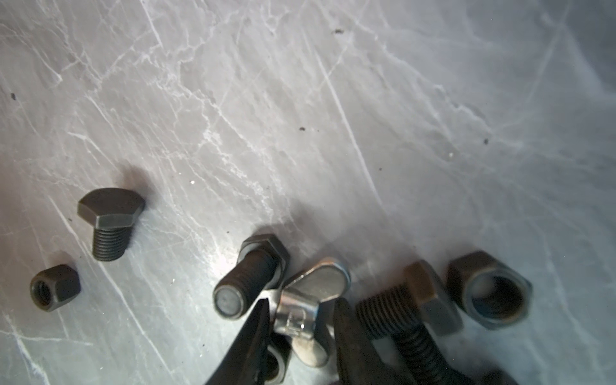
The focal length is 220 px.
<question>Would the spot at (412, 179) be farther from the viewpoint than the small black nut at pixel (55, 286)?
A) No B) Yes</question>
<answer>A</answer>
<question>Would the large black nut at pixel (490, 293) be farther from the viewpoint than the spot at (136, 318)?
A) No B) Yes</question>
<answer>A</answer>
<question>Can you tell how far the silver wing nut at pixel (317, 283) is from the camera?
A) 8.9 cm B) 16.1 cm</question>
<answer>A</answer>
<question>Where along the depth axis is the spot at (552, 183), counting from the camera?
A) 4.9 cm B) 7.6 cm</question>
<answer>B</answer>
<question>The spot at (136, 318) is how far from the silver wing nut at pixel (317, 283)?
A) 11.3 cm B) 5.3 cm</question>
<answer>A</answer>
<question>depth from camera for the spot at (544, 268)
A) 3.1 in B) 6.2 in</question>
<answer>A</answer>
